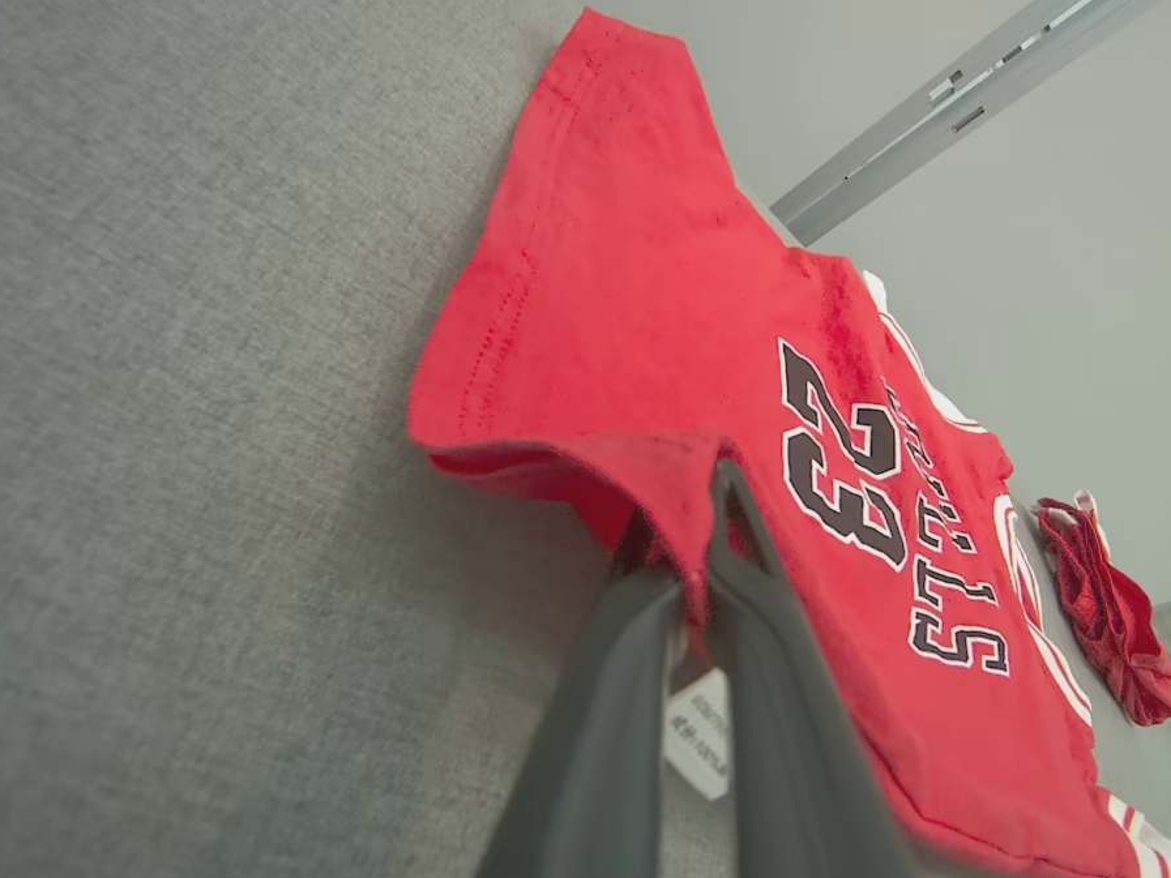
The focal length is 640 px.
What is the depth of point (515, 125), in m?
0.217
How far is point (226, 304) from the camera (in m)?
0.123
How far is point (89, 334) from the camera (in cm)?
10.4
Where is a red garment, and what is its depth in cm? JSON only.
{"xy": [1101, 595], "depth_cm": 47.2}
